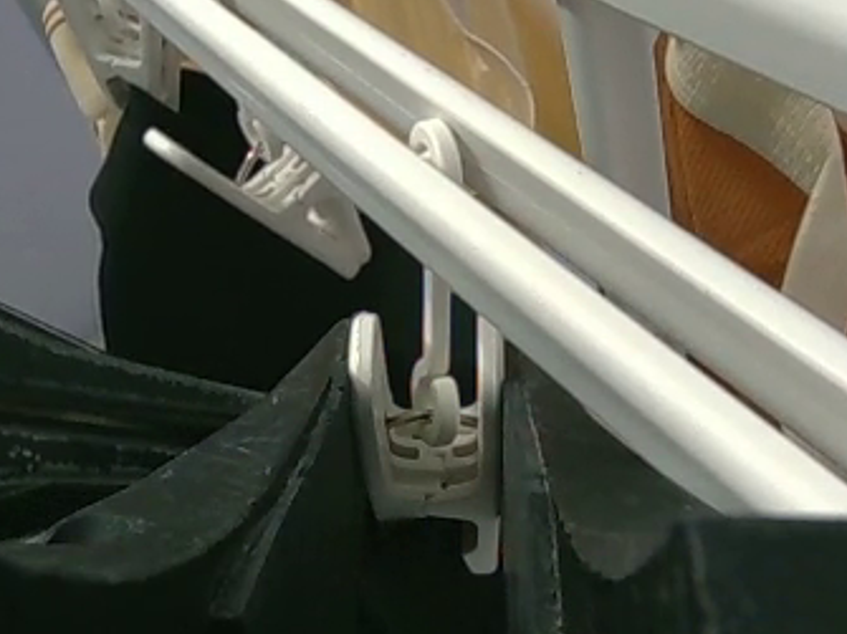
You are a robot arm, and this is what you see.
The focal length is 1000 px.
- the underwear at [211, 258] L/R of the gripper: left
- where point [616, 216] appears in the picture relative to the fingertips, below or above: above
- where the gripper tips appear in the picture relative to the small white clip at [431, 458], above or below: above
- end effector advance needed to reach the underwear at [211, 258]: 6.2 cm
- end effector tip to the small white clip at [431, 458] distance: 1.9 cm
